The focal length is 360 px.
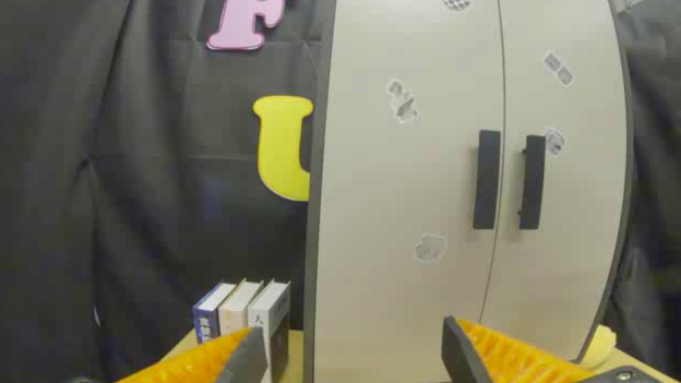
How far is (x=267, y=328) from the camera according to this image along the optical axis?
554 mm

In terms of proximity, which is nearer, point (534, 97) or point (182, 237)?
point (534, 97)

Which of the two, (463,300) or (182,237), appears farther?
(182,237)

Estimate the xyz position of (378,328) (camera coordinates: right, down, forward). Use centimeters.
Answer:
(5.5, 24.0, 49.5)

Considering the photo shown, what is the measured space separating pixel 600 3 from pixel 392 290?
716mm

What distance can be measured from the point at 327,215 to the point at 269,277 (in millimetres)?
631

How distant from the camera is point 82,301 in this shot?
799mm

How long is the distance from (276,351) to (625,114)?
32.85 inches

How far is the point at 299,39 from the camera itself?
40.79 inches

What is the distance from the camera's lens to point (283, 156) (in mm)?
1007

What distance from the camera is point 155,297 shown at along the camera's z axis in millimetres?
984

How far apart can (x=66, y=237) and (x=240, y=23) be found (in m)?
0.958

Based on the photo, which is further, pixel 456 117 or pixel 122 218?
pixel 122 218

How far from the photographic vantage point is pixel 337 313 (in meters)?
0.493

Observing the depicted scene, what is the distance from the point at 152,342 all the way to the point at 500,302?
1.101m

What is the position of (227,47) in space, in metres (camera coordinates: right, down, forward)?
(-0.380, -0.531, 1.019)

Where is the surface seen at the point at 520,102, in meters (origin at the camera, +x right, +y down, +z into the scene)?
(0.274, -0.149, 0.464)

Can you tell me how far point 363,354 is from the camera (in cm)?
49.9

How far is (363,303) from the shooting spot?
491 mm

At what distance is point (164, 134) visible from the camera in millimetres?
974

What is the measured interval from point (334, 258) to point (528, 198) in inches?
11.56
